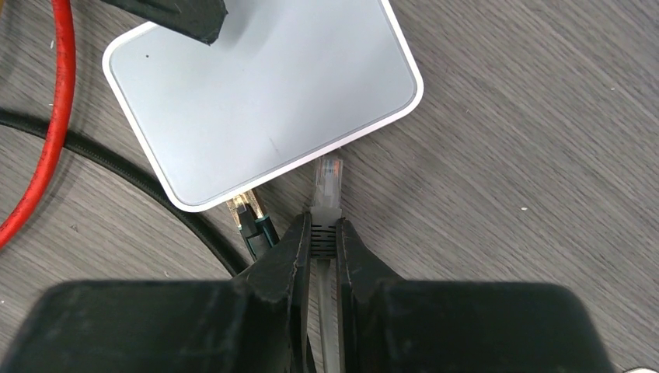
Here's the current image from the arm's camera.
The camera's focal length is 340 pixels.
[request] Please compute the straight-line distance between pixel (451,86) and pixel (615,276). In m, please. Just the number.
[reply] 0.126
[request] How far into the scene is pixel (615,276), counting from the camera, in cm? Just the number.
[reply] 16.5
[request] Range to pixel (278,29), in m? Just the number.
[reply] 0.119
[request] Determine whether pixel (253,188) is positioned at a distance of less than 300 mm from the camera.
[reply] Yep.
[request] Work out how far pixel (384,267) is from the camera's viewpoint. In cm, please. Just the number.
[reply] 9.0
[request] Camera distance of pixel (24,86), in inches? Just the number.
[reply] 5.6
